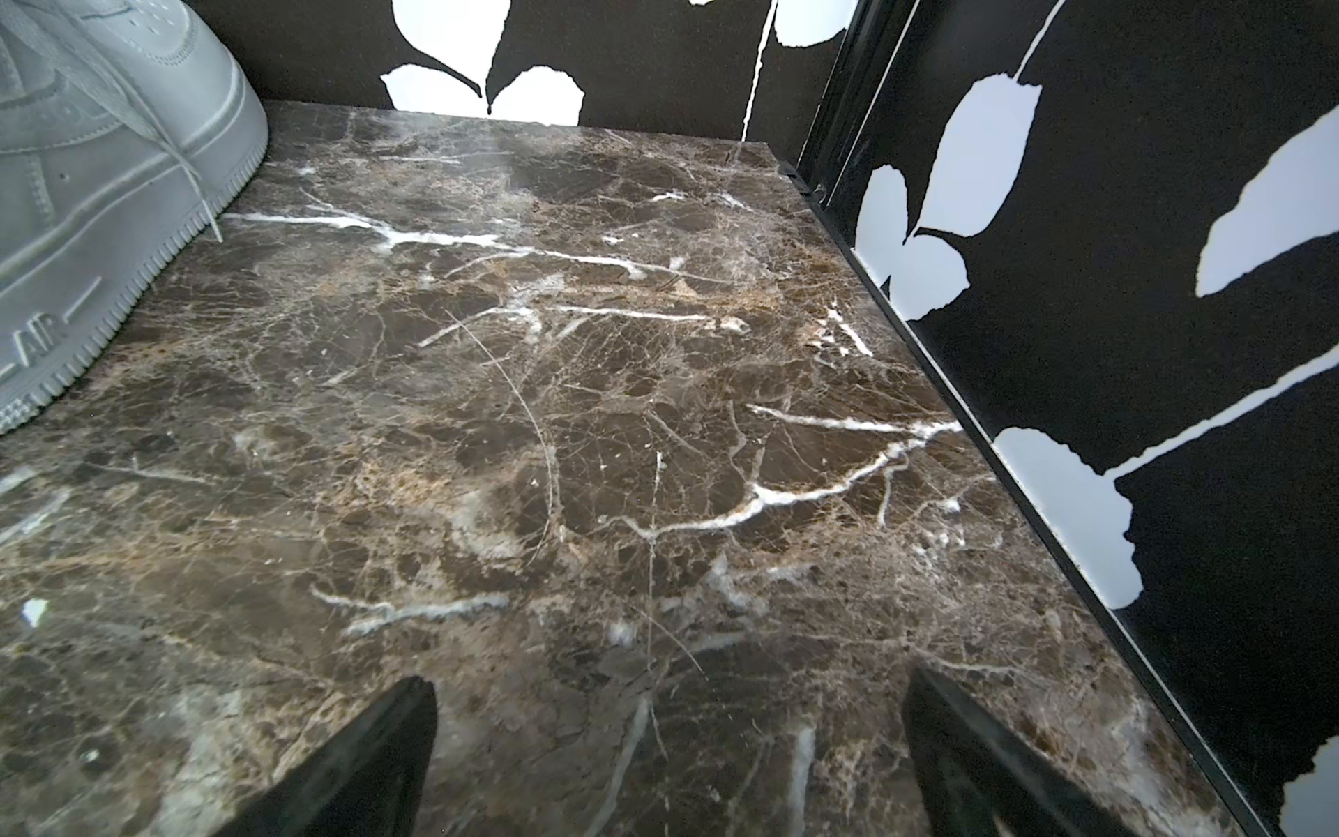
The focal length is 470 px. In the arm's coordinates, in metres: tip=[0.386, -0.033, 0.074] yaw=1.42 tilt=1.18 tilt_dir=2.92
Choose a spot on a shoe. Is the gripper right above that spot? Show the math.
Shoe: pixel (132, 117)
Going straight down, the gripper lands at: (629, 753)
Error right in the picture: about -0.223 m
Error up in the picture: about 0.188 m
Picture right, in the arm's axes = (cos(yaw), sin(yaw)) = (cos(1.42), sin(1.42)) = (0.150, 0.989)
Picture up, in the arm's axes = (-sin(yaw), cos(yaw)) = (-0.989, 0.150)
Move = error right * picture right + error up * picture up = -0.223 * (0.150, 0.989) + 0.188 * (-0.989, 0.150) = (-0.219, -0.192) m
New position = tip + move = (0.386, -0.033) + (-0.219, -0.192) = (0.167, -0.225) m
Distance to move = sqrt((-0.219)^2 + (-0.192)^2) = 0.291 m
Lined up (within 0.02 m)? 0.291 >= 0.02, so no
